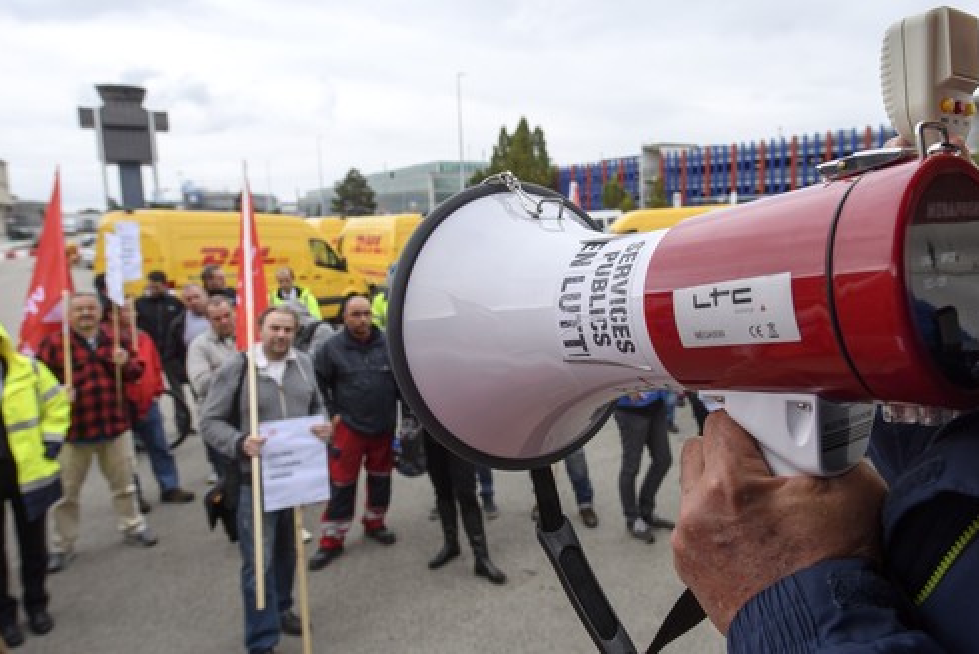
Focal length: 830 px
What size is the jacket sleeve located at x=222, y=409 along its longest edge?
Best guess, 0.53 m.

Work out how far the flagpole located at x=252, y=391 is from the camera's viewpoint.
It's 4.32 m away.

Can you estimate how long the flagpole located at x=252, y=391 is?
2.26 m, roughly.

